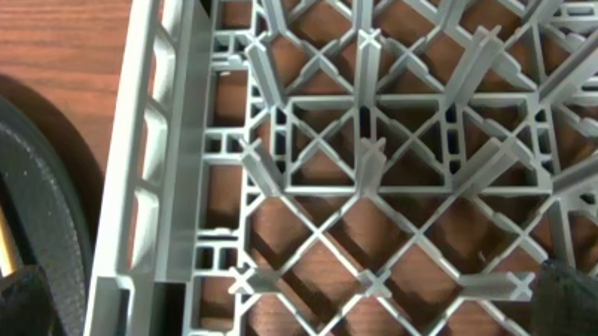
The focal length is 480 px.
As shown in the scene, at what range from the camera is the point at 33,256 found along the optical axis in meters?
0.29

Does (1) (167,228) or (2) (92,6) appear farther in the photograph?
(2) (92,6)

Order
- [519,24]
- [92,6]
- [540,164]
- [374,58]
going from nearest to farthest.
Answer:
[374,58] < [540,164] < [519,24] < [92,6]

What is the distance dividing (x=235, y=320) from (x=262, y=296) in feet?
0.07

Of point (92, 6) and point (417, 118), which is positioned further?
point (92, 6)

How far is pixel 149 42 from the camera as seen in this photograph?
22.1 cm

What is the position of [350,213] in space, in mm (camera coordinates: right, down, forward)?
(30, 26, 287)

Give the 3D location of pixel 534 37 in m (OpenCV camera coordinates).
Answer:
(0.143, -0.079, 0.289)

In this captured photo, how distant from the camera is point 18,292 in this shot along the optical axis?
8.5cm

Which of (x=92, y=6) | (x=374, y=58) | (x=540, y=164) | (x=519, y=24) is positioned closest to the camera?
(x=374, y=58)

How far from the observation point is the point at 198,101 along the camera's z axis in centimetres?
28.4

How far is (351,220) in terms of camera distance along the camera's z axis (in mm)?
285

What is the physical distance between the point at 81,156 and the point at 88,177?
0.02m

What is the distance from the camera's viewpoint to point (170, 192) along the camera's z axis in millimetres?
245

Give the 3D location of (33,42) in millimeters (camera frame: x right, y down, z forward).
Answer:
(-193, -91, 339)

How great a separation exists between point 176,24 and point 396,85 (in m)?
0.14

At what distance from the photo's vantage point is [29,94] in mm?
328

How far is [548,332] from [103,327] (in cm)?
16.6

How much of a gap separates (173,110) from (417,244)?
155mm

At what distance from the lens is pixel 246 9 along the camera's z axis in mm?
320

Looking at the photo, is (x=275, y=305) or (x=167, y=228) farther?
(x=275, y=305)

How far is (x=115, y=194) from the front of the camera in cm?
19.8

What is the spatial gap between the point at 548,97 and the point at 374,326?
161mm
